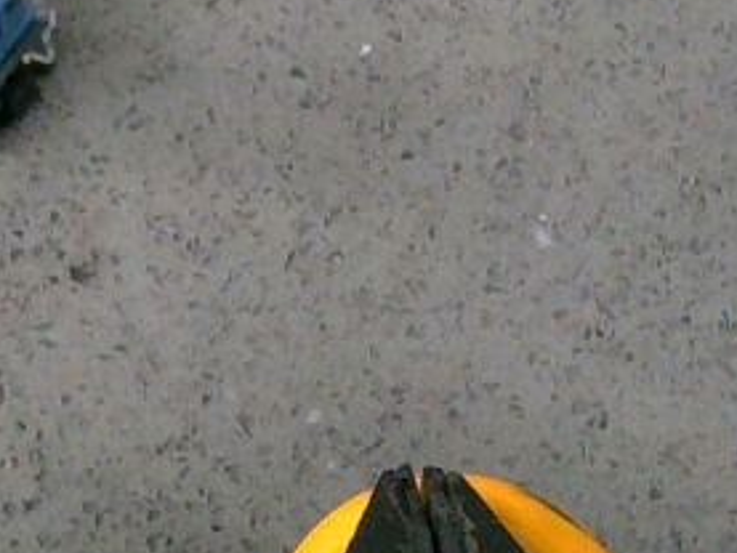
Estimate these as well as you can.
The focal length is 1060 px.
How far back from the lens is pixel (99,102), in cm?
roughly 22.3 centimeters

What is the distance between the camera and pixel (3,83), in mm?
roughly 207 millimeters

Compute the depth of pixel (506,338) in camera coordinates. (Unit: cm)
roughly 20.4 centimeters

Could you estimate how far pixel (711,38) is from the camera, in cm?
roughly 24.6 centimeters

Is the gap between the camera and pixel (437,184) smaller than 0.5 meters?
yes

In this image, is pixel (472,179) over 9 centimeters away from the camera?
yes

